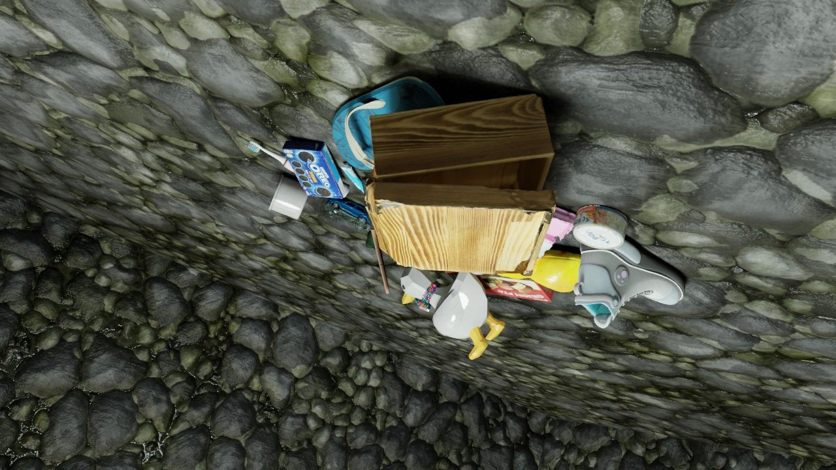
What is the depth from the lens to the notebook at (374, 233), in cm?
124.1
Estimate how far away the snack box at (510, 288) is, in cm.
140.1
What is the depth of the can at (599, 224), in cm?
102.4
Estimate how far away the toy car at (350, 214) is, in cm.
135.7
